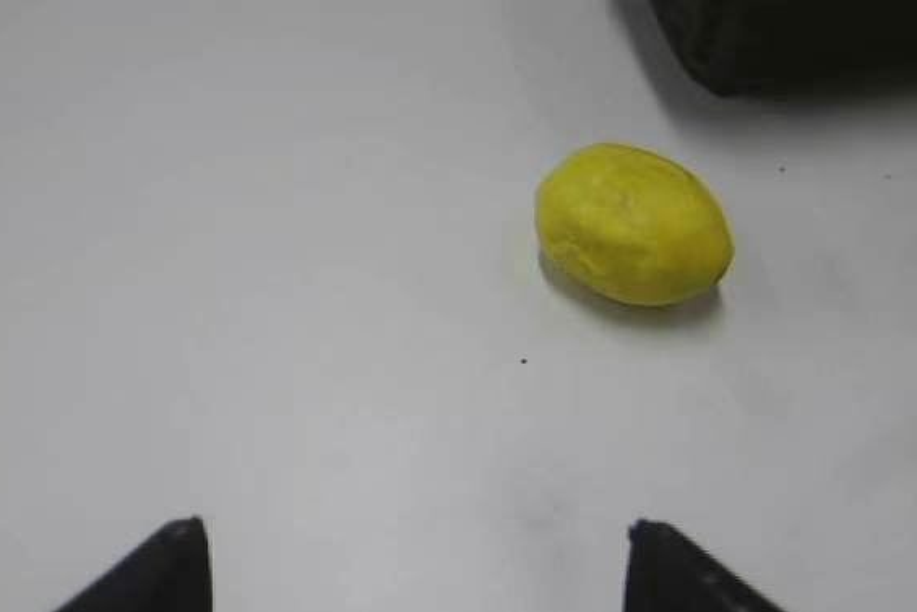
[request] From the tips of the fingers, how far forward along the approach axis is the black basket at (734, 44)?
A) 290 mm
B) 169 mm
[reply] A
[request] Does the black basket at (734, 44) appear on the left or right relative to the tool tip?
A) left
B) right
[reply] B
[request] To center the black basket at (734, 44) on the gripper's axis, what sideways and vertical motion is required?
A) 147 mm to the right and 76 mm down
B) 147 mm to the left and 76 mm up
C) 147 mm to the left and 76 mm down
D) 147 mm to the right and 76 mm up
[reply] D
